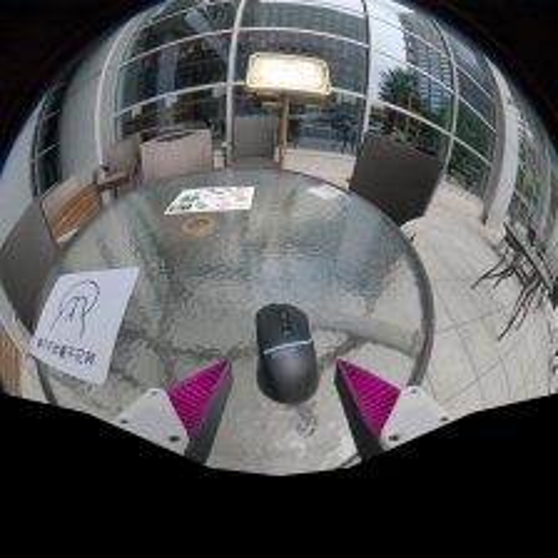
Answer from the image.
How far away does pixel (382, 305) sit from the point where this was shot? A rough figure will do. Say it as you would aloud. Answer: Twenty-nine centimetres.
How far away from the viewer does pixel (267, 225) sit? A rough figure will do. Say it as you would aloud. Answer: Forty-three centimetres.
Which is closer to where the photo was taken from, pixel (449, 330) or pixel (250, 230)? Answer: Pixel (250, 230).
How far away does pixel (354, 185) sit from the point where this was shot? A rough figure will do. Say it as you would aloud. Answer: One hundred thirteen centimetres.
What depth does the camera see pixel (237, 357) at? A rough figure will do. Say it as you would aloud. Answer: Twenty-two centimetres.
